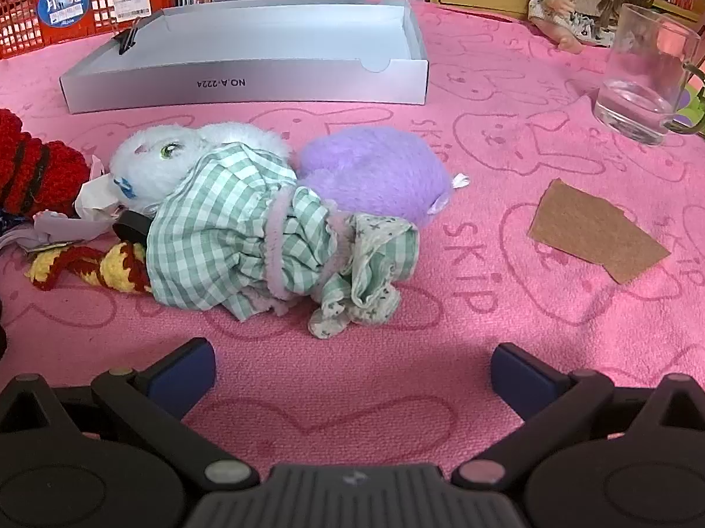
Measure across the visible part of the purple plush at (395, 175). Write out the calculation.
Physical size: about 7.5 cm
Edges: (296, 154), (452, 187)
Size in the image = sqrt((452 - 296)^2 + (187 - 154)^2) = 159 px
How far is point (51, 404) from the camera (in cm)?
6.5
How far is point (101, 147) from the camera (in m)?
0.265
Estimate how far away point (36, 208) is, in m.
0.180
